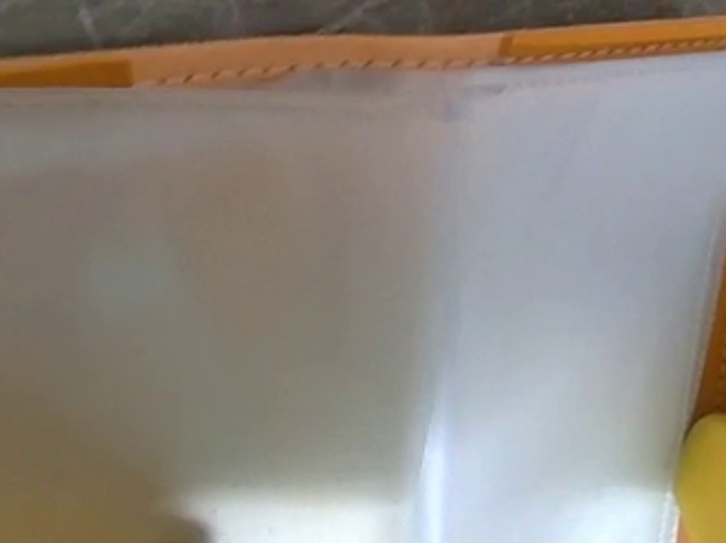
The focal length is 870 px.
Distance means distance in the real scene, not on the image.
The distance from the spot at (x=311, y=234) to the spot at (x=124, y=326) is 21 mm.
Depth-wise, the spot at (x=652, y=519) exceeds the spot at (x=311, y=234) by 59 mm.
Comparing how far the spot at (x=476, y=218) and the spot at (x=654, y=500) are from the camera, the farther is the spot at (x=654, y=500).
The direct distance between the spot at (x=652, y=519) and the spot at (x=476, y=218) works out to 77 mm.
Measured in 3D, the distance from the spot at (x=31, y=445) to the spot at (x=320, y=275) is 32 mm.
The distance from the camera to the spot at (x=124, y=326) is 83 mm.
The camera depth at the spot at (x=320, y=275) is 91 mm.
